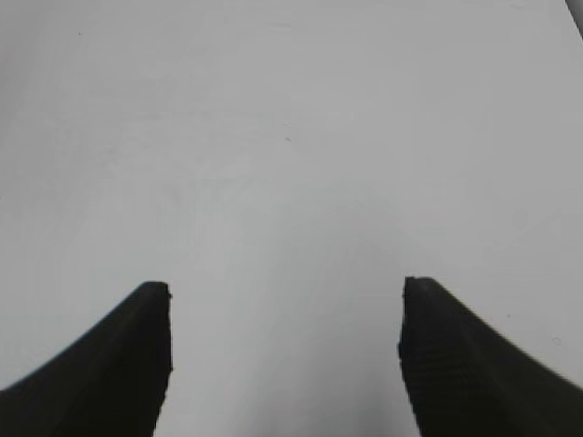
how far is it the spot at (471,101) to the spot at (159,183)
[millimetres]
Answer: 286 millimetres
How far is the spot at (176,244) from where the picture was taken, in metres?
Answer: 0.382 metres
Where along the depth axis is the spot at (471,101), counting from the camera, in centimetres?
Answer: 47.0 centimetres
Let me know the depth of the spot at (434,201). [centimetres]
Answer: 40.8 centimetres
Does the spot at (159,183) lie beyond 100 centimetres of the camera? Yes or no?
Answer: no
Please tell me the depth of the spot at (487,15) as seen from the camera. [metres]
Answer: 0.540 metres
